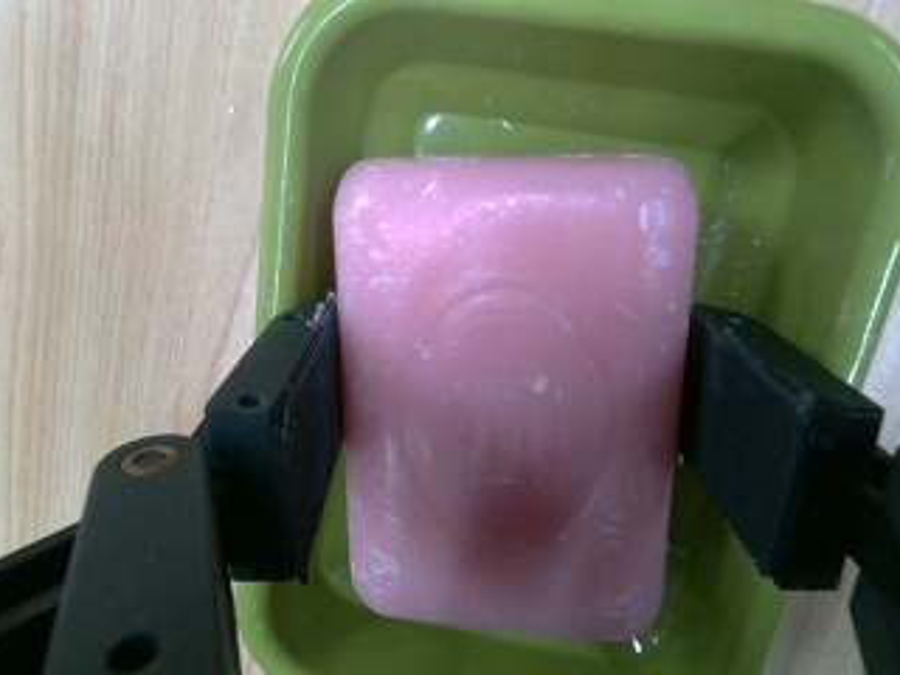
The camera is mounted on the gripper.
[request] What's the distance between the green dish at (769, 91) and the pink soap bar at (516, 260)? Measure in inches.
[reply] 2.0
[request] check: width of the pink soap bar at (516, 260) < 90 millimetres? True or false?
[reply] True.
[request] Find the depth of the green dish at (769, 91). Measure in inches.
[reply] 3.5
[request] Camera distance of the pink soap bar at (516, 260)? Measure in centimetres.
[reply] 7.4
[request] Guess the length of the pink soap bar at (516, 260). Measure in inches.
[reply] 2.5
